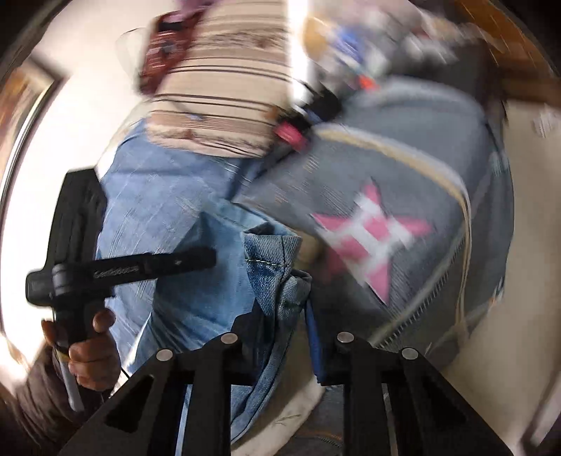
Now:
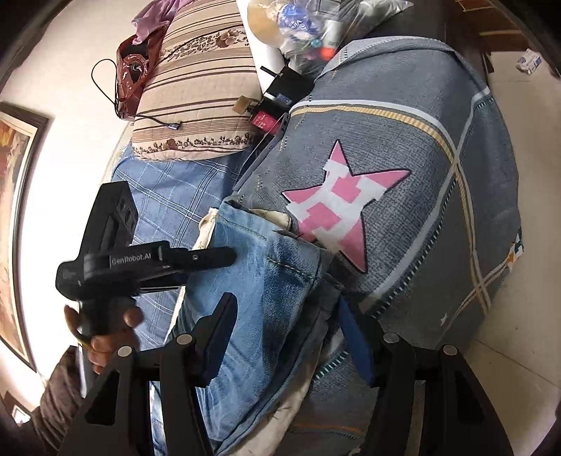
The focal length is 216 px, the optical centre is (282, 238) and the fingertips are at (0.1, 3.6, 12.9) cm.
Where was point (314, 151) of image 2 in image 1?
[345, 181]
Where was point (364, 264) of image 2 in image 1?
[387, 298]
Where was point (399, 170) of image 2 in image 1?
[425, 221]
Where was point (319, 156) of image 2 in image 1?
[351, 188]
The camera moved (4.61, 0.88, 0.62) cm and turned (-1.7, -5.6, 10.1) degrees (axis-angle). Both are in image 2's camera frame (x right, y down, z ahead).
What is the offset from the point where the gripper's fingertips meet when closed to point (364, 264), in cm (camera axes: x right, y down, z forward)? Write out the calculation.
In image 1: (387, 298)
Lens distortion: too large to triangulate
Depth by eye ≈ 11.8 cm
Right of the camera ≈ 4.7 cm
Down from the camera ≈ 1.5 cm
Offset = (right, down, depth) - fingertips = (4.7, 1.5, 11.8) - (0.1, 3.6, 12.9) = (4.6, -2.1, -1.1) cm
Between the fingers? no
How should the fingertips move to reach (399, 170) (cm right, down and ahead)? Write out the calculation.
In image 1: (425, 221)
Lens distortion: too large to triangulate
Depth by eye ≈ 11.4 cm
Right of the camera ≈ 7.2 cm
Down from the camera ≈ -4.2 cm
Offset = (right, down, depth) - fingertips = (7.2, -4.2, 11.4) - (0.1, 3.6, 12.9) = (7.1, -7.8, -1.5) cm
Between the fingers? no
